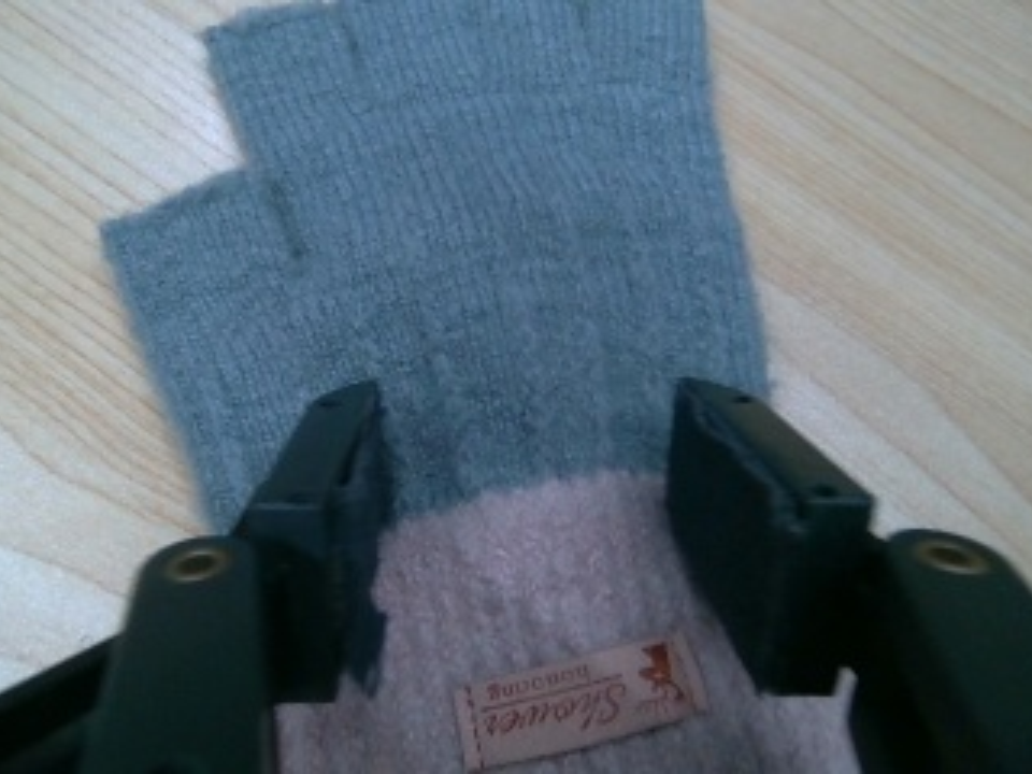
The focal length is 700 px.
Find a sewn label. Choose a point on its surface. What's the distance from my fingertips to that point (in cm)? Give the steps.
Where the fingertips would meet: at (521, 427), depth ≈ 11.2 cm
Sewn label: at (582, 704), depth ≈ 8.6 cm
Ahead = object depth − fingertip depth = 8.6 − 11.2 = -2.6 cm
Right of the fingertips ≈ 0.5 cm
Down from the fingertips ≈ 3.3 cm
Total distance = √(ahead² + right² + down²) = √((-2.6)² + 0.5² + 3.3²) = 4.2 cm
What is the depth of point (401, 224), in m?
0.104
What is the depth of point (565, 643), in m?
0.089
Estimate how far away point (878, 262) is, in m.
0.134
